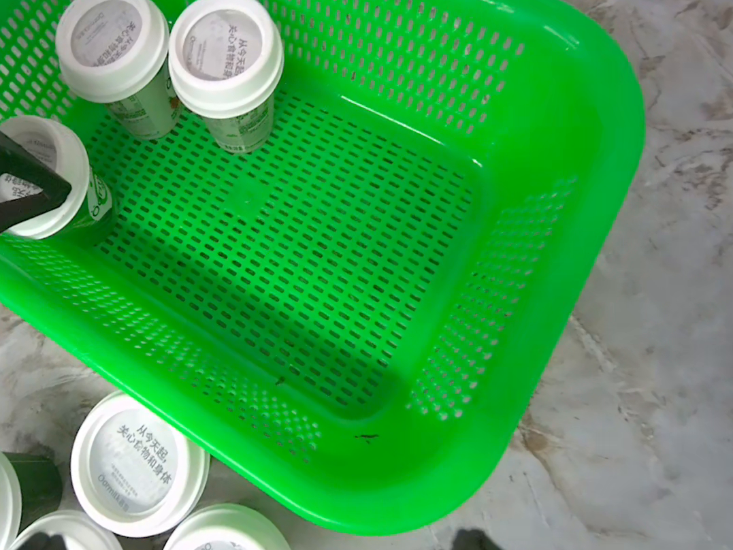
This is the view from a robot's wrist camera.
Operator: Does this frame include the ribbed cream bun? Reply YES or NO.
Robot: NO
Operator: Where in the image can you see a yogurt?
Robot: (x=138, y=463)
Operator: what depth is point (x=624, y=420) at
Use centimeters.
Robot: Around 31.5 centimetres
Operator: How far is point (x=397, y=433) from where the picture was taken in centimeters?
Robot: Around 26.0 centimetres
